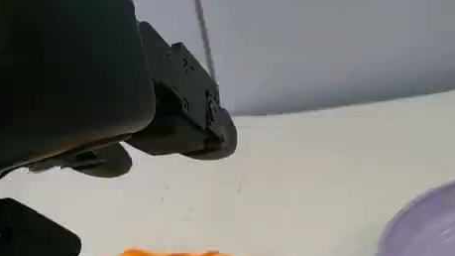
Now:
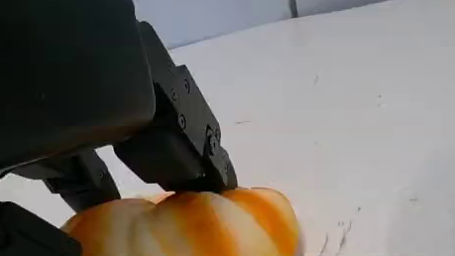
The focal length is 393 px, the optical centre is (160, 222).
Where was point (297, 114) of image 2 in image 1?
[234, 208]
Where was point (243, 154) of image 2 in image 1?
[196, 240]
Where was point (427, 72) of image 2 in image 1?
[320, 182]
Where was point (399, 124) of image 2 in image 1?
[306, 222]
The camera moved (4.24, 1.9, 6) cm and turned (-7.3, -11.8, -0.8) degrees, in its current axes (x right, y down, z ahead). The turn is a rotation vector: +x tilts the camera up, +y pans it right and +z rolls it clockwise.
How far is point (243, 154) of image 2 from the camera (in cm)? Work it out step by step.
In image 1: (196, 240)
Lens distortion: small
Corrected for the turn = (196, 240) rotated by (7.3, 11.8, 0.8) degrees = (281, 190)
Disparity in x = 281 - 243 = 38 px
Pixels from centre = 281 - 160 = 121 px
Depth = (focal length * move right - pixels from centre * move ahead) / disparity = (393 * 4.24 - 121 * 6) / 38 = (1666.32 - 726) / 38 = 940.32 / 38 = 24.7 cm
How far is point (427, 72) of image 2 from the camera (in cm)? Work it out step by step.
In image 1: (320, 182)
Lens distortion: too large to triangulate
Depth by eye ≈ 23.7 cm
